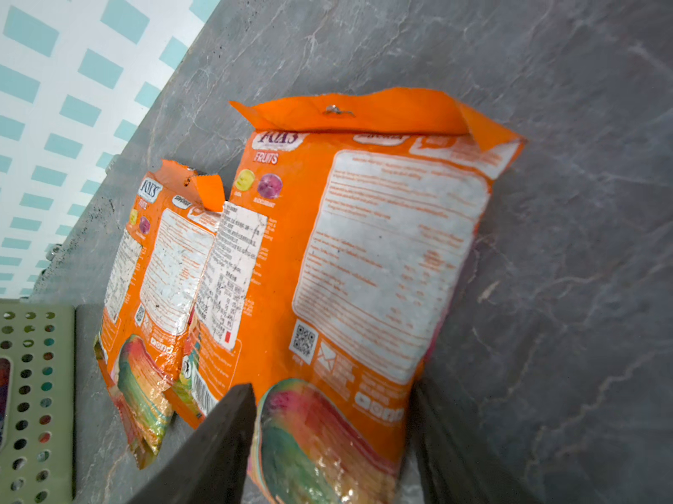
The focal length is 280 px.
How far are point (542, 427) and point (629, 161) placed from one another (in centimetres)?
7.4

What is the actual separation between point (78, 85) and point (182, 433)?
34.6cm

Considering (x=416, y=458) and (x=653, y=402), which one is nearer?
(x=653, y=402)

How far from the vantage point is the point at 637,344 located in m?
0.07

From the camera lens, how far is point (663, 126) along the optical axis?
7.6cm

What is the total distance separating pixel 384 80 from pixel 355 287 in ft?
0.30

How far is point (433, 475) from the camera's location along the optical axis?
8.3cm

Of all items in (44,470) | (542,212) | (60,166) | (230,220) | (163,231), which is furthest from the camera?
(60,166)

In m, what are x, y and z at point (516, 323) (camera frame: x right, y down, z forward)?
(0.056, 0.021, 0.089)

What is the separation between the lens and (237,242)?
0.14 m

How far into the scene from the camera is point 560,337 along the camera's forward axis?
0.08m

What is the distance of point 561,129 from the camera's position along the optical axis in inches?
3.48

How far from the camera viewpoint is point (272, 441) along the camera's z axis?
113mm

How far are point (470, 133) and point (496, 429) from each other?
0.08 meters

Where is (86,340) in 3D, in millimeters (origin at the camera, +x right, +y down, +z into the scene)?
(-277, 91, 311)

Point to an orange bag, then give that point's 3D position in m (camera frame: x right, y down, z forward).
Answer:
[371,261], at (0.012, 0.003, 0.095)

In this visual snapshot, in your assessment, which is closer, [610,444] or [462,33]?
[610,444]

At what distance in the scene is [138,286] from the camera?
0.674 ft
